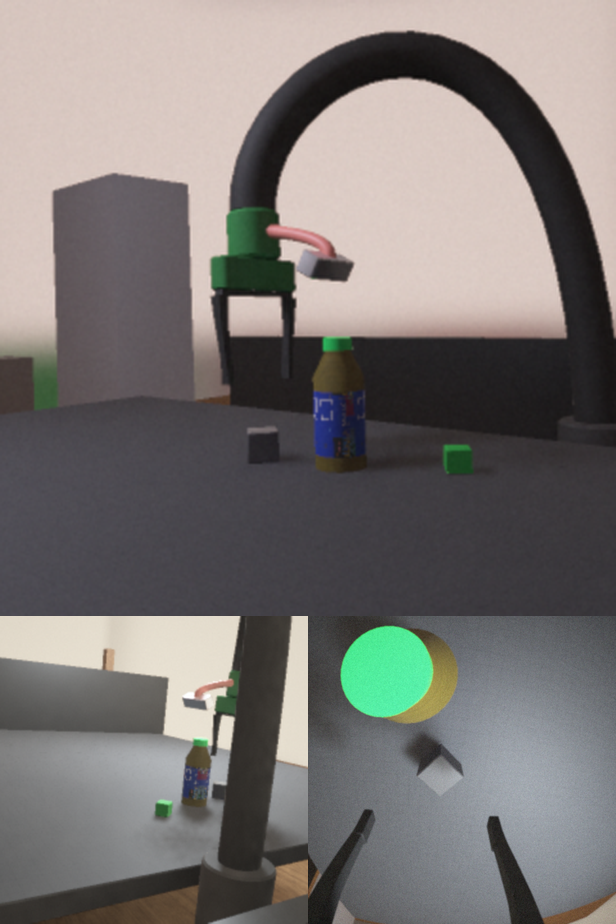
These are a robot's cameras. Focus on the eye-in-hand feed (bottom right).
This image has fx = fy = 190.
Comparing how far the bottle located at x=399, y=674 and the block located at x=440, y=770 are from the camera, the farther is the block.
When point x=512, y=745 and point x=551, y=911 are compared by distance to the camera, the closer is point x=512, y=745.
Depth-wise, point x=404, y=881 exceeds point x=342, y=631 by 18.5 cm.
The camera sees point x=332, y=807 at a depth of 22.5 cm.
